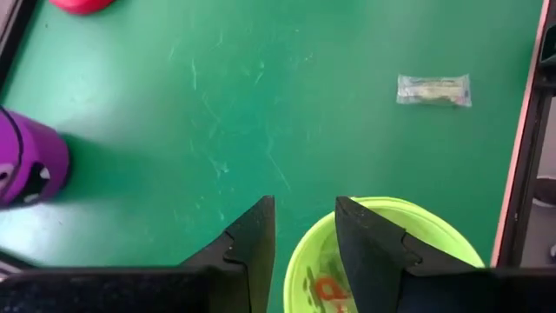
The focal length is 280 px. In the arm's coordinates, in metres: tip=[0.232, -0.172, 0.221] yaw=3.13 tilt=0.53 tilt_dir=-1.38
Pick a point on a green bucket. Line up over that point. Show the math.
Green bucket: pixel (452, 235)
Where the gripper would land: (313, 207)
Offset right in the image ≈ 0.100 m
Offset up in the image ≈ -0.021 m
Image right, in the arm's axes = (cos(yaw), sin(yaw)) = (cos(3.13), sin(3.13)) = (-1.000, 0.012)
Image up, in the arm's axes = (-sin(yaw), cos(yaw)) = (-0.012, -1.000)
Move = offset right × image right + offset up × image up = 0.100 × (-1.000, 0.012) + (-0.021) × (-0.012, -1.000) = (-0.100, 0.022) m
Target = tip + move = (0.232, -0.172) + (-0.100, 0.022) = (0.132, -0.150) m
Distance to move = √((-0.100)² + 0.022²) = 0.102 m
Lined up before moving (within 0.02 m)? 0.102 ≥ 0.02, so no
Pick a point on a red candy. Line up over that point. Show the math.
Red candy: pixel (327, 287)
Where the gripper would land: (313, 207)
Offset right in the image ≈ 0.013 m
Offset up in the image ≈ -0.081 m
Image right, in the arm's axes = (cos(yaw), sin(yaw)) = (cos(3.13), sin(3.13)) = (-1.000, 0.012)
Image up, in the arm's axes = (-sin(yaw), cos(yaw)) = (-0.012, -1.000)
Move = offset right × image right + offset up × image up = 0.013 × (-1.000, 0.012) + (-0.081) × (-0.012, -1.000) = (-0.012, 0.081) m
Target = tip + move = (0.232, -0.172) + (-0.012, 0.081) = (0.220, -0.091) m
Distance to move = √((-0.012)² + 0.081²) = 0.082 m
Lined up before moving (within 0.02 m)? 0.082 ≥ 0.02, so no
